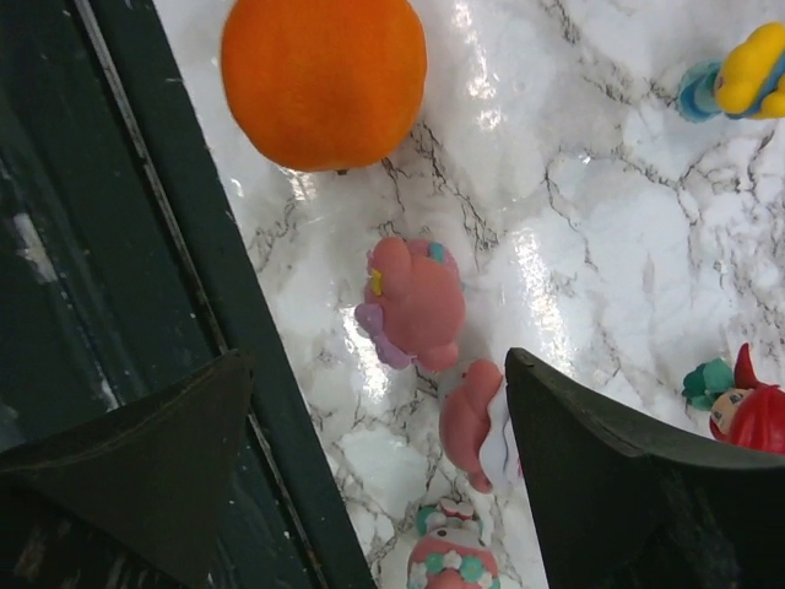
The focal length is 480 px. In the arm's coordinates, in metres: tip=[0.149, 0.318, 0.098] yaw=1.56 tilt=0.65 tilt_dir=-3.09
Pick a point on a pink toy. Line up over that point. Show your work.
Pink toy: at (412, 312)
Going straight down, the gripper lands at: (384, 326)
Error right in the picture ≈ 0.011 m
Error up in the picture ≈ 0.005 m
Picture right, in the arm's axes = (cos(yaw), sin(yaw)) = (cos(1.56), sin(1.56)) = (0.011, 1.000)
Picture up, in the arm's axes = (-sin(yaw), cos(yaw)) = (-1.000, 0.011)
Move = error right × picture right + error up × picture up = 0.011 × (0.011, 1.000) + 0.005 × (-1.000, 0.011) = (-0.005, 0.011) m
New position = tip + move = (0.149, 0.318) + (-0.005, 0.011) = (0.144, 0.329) m
Length of the move = √((-0.005)² + 0.011²) = 0.012 m
Lined up already (within 0.02 m)? 0.012 < 0.02, so yes
